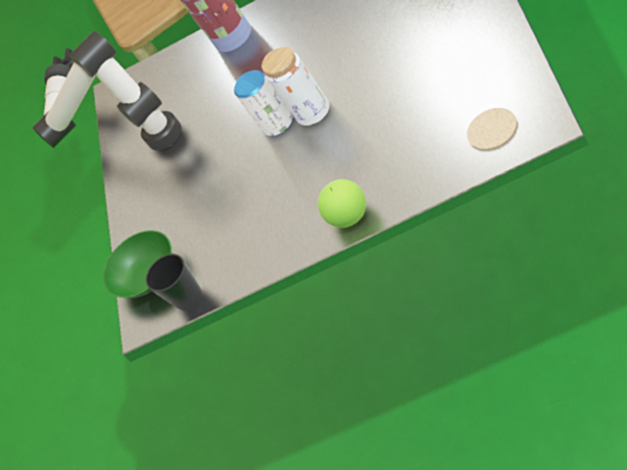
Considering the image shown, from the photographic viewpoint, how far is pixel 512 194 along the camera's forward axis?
10.011ft

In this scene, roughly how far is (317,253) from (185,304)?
9.98 inches

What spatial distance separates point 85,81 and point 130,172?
0.680 feet

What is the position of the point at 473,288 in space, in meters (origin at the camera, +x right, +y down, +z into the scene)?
(0.360, 0.120, 2.946)

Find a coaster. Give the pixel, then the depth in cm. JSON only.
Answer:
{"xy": [492, 128], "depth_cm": 225.0}

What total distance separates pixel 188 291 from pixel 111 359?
109.5 centimetres

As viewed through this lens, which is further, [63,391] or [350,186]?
[63,391]

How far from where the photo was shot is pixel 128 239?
2451 millimetres

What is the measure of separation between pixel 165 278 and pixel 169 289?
0.074 m

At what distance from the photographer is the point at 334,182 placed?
7.368ft

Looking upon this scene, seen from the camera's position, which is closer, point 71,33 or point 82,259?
point 82,259

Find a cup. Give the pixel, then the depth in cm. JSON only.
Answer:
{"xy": [173, 282], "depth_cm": 234.9}

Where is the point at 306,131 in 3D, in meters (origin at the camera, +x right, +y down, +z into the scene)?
(-0.014, -0.194, 2.462)

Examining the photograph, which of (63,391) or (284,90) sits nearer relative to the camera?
(284,90)

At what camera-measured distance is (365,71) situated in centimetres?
248.4

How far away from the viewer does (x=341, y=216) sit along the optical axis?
2224mm

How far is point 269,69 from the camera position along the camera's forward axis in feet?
7.772

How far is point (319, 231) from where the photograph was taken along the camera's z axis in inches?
90.46

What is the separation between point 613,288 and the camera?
278.0 centimetres
